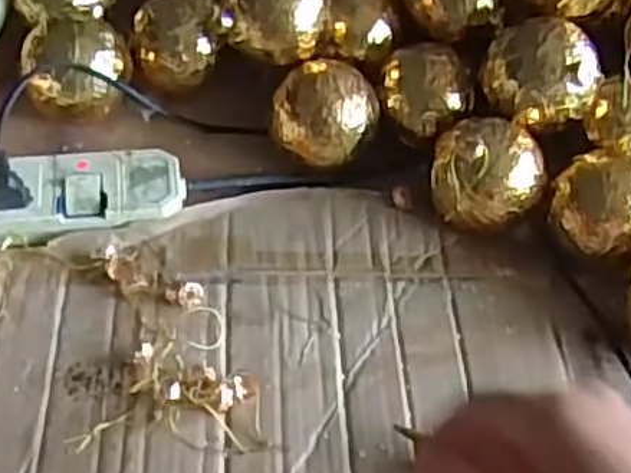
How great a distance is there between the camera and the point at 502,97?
560 millimetres

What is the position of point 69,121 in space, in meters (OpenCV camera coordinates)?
(-0.171, -0.080, 0.591)

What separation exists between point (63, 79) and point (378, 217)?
228mm

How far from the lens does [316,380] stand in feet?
1.642

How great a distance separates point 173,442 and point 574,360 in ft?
0.805

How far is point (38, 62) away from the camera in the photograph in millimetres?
566

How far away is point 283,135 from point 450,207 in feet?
0.390

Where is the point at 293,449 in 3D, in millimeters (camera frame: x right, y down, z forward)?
(-12, 115, 473)

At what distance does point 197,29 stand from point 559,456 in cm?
39.4

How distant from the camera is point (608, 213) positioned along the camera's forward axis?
0.528m

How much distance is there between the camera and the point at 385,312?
534 millimetres

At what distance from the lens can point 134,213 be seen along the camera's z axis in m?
0.541

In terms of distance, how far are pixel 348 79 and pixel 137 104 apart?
0.489ft

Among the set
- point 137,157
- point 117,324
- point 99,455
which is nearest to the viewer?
point 99,455

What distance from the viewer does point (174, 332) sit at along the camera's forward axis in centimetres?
50.2

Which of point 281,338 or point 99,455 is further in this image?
point 281,338

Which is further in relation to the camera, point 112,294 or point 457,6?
point 457,6

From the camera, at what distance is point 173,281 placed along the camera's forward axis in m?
0.521

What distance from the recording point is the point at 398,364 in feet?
1.679

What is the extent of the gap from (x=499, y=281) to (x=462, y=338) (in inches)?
2.10

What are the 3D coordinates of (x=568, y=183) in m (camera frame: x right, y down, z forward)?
(0.159, -0.034, 0.543)

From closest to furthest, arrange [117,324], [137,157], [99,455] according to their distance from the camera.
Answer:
[99,455] → [117,324] → [137,157]
